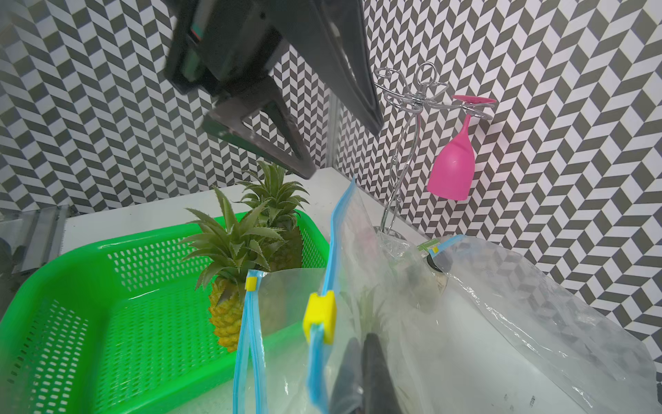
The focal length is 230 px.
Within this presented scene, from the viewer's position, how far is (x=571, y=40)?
35.0cm

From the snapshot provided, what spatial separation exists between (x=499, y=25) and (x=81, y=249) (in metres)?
0.757

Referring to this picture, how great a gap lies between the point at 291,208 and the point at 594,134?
0.480m

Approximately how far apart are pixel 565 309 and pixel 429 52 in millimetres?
547

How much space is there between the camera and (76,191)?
54.1 centimetres

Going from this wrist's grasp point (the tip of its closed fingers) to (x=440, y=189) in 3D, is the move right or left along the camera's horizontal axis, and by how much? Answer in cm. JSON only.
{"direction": "right", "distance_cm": 17.8}

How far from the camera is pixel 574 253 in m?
0.409

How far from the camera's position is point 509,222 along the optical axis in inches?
18.83

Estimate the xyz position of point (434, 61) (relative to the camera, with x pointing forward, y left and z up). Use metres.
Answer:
(0.522, -0.205, 0.323)

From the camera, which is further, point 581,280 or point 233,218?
point 581,280

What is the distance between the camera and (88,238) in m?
0.474

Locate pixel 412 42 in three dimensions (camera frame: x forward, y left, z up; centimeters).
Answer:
(55.4, -16.4, 38.5)

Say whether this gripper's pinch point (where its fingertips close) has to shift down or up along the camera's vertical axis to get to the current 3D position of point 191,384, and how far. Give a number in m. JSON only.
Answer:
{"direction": "down", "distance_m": 0.112}

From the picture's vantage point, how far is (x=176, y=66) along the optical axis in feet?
0.413

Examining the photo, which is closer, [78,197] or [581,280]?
[581,280]

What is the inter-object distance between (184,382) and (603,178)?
619mm

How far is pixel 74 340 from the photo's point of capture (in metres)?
0.305

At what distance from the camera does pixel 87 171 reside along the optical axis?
534 mm

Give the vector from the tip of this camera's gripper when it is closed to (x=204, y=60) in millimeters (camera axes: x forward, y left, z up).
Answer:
(25, 77, 125)

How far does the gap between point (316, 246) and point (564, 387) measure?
436mm

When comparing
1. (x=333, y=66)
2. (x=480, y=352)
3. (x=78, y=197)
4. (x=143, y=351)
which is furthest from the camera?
(x=78, y=197)

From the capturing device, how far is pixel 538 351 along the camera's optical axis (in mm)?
396

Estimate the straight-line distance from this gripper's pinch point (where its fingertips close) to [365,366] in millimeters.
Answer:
19

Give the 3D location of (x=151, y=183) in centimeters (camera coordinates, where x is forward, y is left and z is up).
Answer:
(61.2, 50.9, 7.9)

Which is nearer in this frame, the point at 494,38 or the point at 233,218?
the point at 233,218

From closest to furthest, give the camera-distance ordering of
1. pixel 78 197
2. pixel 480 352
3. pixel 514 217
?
pixel 480 352 < pixel 514 217 < pixel 78 197

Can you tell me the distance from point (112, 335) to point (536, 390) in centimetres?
64.7
